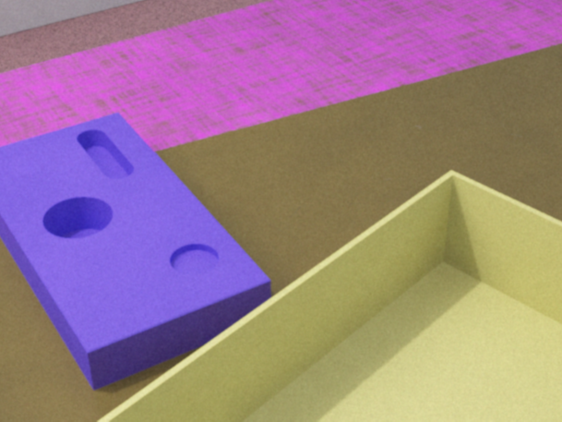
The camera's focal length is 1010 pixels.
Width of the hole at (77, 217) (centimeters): 3.0 cm
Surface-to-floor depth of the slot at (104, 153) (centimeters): 1.0 cm
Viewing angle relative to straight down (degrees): 53°
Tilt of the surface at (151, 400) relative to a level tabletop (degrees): 90°
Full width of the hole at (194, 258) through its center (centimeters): 2.0 cm
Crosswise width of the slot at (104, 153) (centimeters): 1.4 cm
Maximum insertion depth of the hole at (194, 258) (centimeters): 0.4 cm
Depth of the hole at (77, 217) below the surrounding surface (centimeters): 1.8 cm
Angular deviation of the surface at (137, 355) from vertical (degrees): 0°
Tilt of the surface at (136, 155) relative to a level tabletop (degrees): 0°
